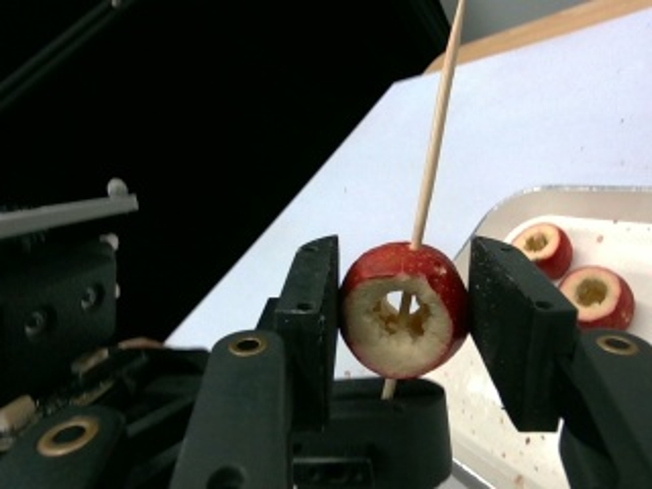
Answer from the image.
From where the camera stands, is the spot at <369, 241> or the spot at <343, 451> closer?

The closer one is the spot at <343, 451>.

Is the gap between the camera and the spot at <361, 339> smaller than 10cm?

yes

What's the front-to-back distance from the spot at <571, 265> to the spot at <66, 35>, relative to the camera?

Around 84.6cm, I think.

